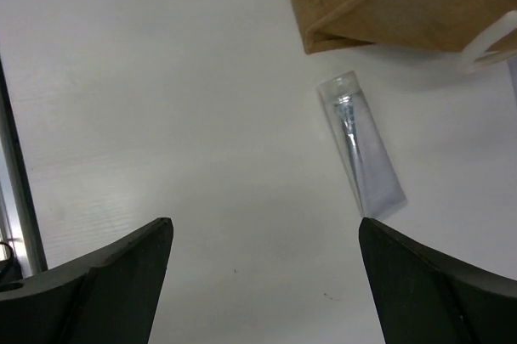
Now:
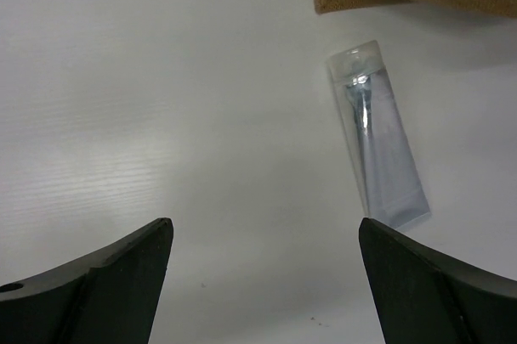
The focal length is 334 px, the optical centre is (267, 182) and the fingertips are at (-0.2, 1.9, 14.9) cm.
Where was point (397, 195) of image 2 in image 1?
[380, 187]
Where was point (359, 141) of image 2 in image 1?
[347, 145]
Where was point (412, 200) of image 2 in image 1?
[392, 191]
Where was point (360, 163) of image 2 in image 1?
[350, 162]
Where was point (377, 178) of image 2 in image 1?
[364, 174]
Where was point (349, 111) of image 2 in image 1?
[338, 123]
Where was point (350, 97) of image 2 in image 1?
[338, 112]
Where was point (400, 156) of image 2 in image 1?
[379, 157]
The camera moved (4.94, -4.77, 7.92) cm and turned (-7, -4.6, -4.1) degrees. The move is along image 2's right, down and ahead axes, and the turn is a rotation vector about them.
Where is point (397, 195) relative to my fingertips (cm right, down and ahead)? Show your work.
Same point in image 1: (380, 187)
Lens distortion: small
With the camera's turn undone = (380, 187) rotated by (7, 4.6, 4.1) degrees = (412, 155)
Disparity in y = 155 - 195 = -40 px
Pixels from centre = 155 - 182 = -27 px
Depth = (focal length * move down - pixels from centre * move ahead) / disparity = (334 * (-4.77) - (-27) * 7.92) / (-40) = (-1593.18 - (-213.84)) / (-40) = -1379.34 / (-40) = 34.5 cm
Right of the camera = (x - centre x) * depth / focal length = (397 - 267) * 34.5 / 334 = 13.4 cm
Down from the camera = (y - centre y) * depth / focal length = (195 - 182) * 34.5 / 334 = 1.3 cm
Offset = (right, down, depth) - fingertips = (13.4, 1.3, 34.5) - (-0.2, 1.9, 14.9) = (13.6, -0.6, 19.6) cm
Would the fingertips close on that exact spot? no
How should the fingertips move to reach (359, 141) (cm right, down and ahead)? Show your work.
Same point in image 1: (347, 145)
Lens distortion: small
With the camera's turn undone = (347, 145) rotated by (7, 4.6, 4.1) degrees = (382, 109)
Disparity in y = 109 - 141 = -32 px
Pixels from centre = 109 - 182 = -73 px
Depth = (focal length * move down - pixels from centre * move ahead) / disparity = (334 * (-4.77) - (-73) * 7.92) / (-32) = (-1593.18 - (-578.16)) / (-32) = -1015.02 / (-32) = 31.7 cm
Right of the camera = (x - centre x) * depth / focal length = (359 - 267) * 31.7 / 334 = 8.7 cm
Down from the camera = (y - centre y) * depth / focal length = (141 - 182) * 31.7 / 334 = -3.9 cm
Offset = (right, down, depth) - fingertips = (8.7, -3.9, 31.7) - (-0.2, 1.9, 14.9) = (8.9, -5.8, 16.8) cm
Would the fingertips close on that exact spot? no
